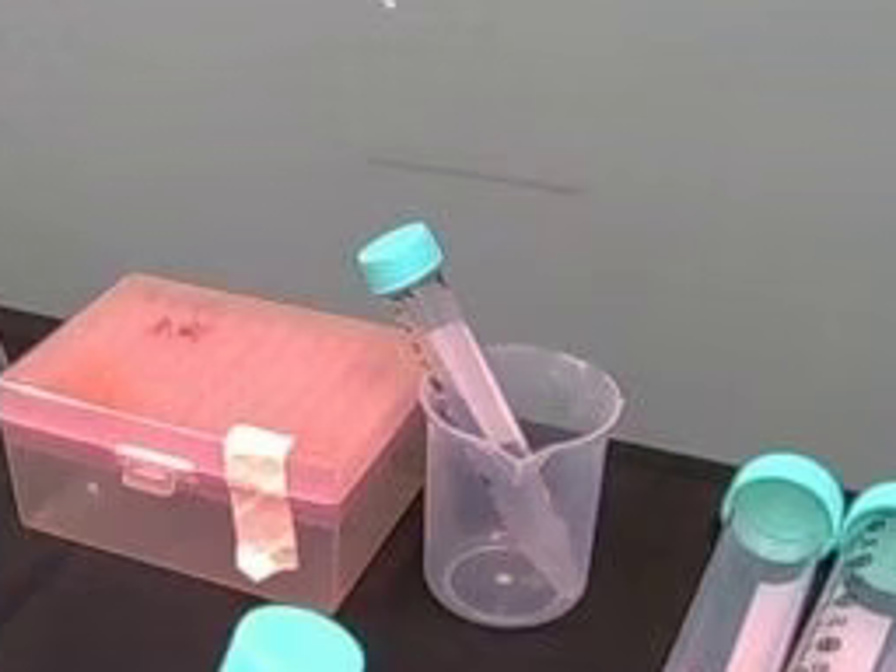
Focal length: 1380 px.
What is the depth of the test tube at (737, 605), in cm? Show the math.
True size ≈ 2.9 cm
Endpoints: (698, 592), (797, 627)
Size in the image = √((797 - 698)² + (627 - 592)²) = 105 px
Distance from the camera = focal length · true size / size in the image = 1380 · 2.9 / 105 = 38.1 cm
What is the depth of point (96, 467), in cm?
41.1
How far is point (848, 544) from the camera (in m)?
0.415
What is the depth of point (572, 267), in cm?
73.3
